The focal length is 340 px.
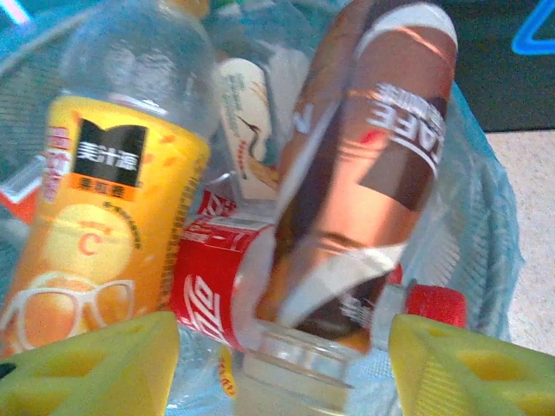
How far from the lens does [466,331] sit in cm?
7.7

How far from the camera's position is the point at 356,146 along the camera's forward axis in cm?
10.7

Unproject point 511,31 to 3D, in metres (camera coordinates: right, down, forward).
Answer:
(0.232, -0.175, 0.332)

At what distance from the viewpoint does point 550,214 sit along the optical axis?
44.0 cm

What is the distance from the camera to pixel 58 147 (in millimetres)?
116

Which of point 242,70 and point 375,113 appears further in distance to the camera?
point 242,70

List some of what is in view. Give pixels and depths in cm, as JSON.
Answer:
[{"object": "brown bottle", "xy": [363, 172], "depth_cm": 10.6}, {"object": "orange bottle", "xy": [94, 217], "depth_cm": 11.5}]

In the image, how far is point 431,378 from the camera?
0.069 meters

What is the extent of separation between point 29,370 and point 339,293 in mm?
78

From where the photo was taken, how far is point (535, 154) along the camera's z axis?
47.4cm

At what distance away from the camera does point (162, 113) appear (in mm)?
120

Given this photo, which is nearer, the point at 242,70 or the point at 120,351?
the point at 120,351

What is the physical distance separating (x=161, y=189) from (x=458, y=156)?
0.132 m

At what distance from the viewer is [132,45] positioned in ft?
0.398

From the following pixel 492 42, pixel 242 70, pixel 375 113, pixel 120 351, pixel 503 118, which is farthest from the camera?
pixel 503 118

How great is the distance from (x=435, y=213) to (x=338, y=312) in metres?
0.087

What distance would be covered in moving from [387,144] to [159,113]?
0.259ft

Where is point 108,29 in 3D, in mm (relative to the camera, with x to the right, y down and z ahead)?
(-62, -65, 122)
